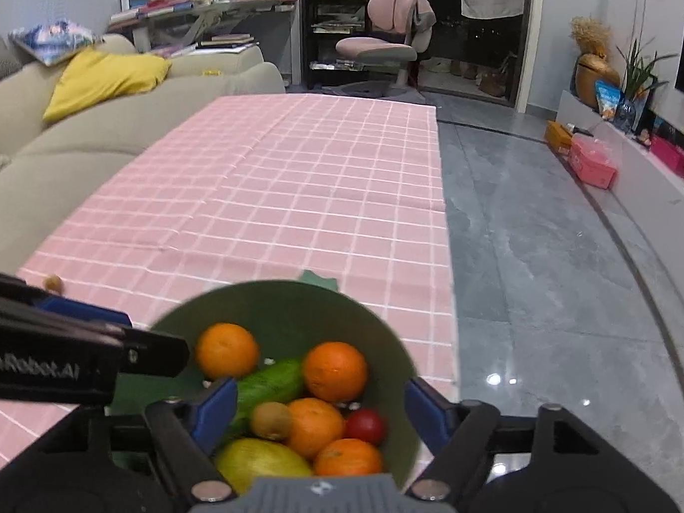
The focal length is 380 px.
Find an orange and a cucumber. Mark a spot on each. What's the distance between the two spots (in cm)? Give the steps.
Orange: pixel (334, 369), depth ≈ 25.0 cm
Cucumber: pixel (279, 382), depth ≈ 25.7 cm
Gap in the image plane ≈ 4.0 cm
Depth gap = 25.7 - 25.0 = 0.7 cm
Total distance = √(gap in the image plane² + depth gap²) = √(4.0² + 0.7²) = 4.1 cm
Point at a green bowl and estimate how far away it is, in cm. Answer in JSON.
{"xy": [290, 317], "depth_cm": 28.1}
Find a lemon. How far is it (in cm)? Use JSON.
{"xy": [248, 459], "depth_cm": 20.0}
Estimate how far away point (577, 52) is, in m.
1.772
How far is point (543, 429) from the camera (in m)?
0.073
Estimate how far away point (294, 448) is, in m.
0.228
